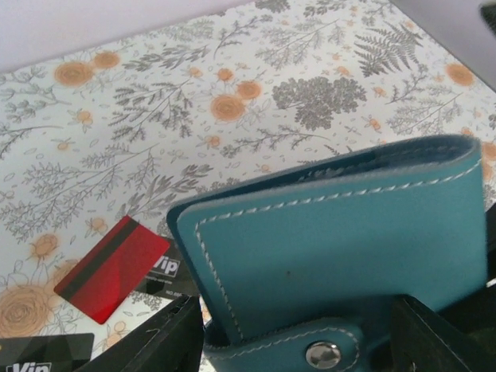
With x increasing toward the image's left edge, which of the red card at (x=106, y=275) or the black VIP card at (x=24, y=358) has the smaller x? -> the red card
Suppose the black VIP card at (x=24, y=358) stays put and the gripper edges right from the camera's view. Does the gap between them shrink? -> no
